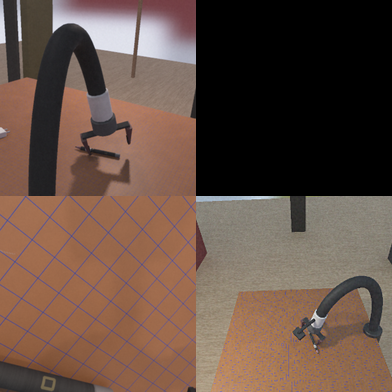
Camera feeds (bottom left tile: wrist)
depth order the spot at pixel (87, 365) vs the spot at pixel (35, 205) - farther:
spot at pixel (87, 365)
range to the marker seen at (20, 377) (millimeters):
107
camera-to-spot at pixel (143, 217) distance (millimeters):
108
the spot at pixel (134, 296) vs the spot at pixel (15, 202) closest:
spot at pixel (15, 202)
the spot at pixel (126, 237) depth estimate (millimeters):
109
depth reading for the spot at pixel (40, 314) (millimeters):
110
